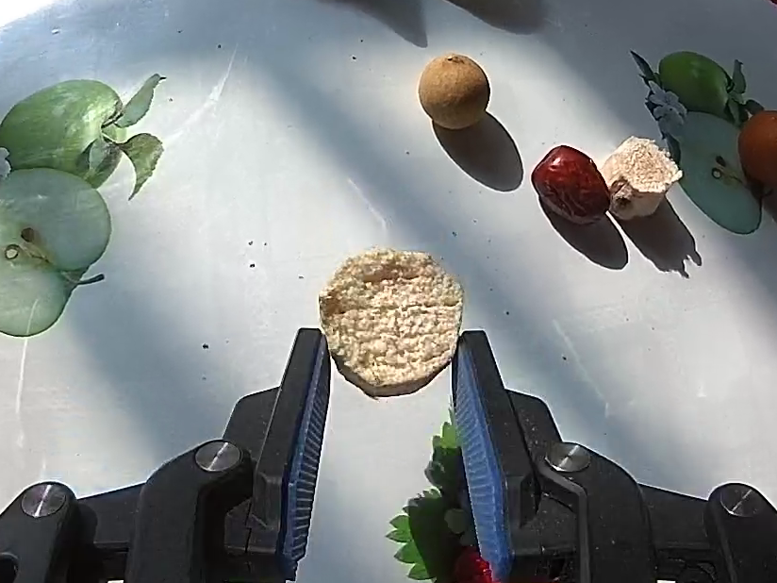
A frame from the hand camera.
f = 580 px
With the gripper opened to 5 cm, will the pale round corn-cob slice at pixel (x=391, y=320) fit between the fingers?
Yes
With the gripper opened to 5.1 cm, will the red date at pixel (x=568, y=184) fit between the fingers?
Yes
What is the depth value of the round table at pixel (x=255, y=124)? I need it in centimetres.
I'd say 18.9 cm.
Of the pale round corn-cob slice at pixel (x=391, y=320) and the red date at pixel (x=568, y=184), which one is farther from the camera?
The red date is further away.
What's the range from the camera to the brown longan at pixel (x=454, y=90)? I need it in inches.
7.1 in, roughly.
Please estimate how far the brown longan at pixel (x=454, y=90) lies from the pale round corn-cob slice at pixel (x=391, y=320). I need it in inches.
About 3.7 in apart.
